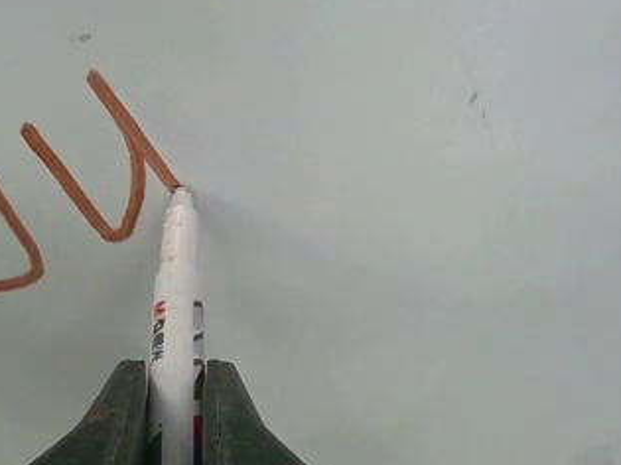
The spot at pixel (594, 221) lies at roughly 0.211 m from the camera.
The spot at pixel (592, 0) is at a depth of 0.177 m.
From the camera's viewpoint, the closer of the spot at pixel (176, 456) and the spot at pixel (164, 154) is the spot at pixel (176, 456).
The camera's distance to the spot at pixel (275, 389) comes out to 0.222 m.
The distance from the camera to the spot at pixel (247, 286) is 0.195 m.
